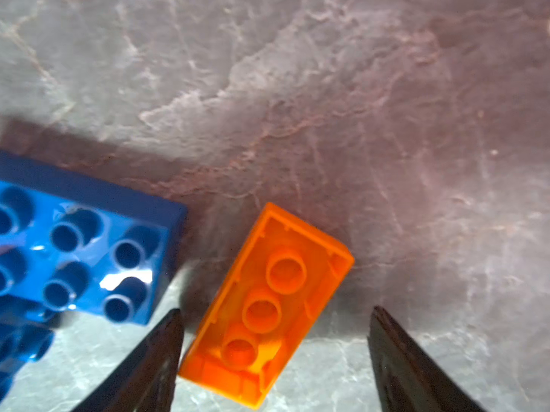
Input: Which side of the orange lego @ (291, 265) would I tap, left or right as seen in the image, to move it closer to the blue brick @ (32, 231)?
Output: Right.
Input: Keeping the orange lego @ (291, 265) visible while masking the blue brick @ (32, 231), from which side of the image should a card slide in: left or right?
Output: Left.
